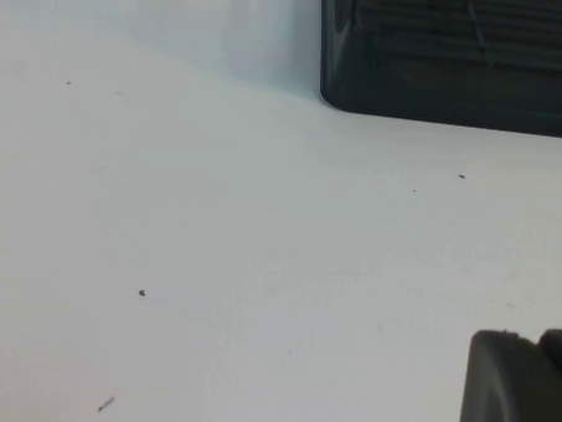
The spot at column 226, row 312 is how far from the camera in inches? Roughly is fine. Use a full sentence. In camera coordinates, the spot at column 226, row 312 has a depth of 12 inches.
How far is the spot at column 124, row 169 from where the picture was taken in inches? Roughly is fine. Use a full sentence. From where the picture was taken, the spot at column 124, row 169 is about 14 inches away.
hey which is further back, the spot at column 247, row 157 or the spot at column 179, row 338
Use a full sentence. In this photo, of the spot at column 247, row 157 and the spot at column 179, row 338, the more distant one is the spot at column 247, row 157.
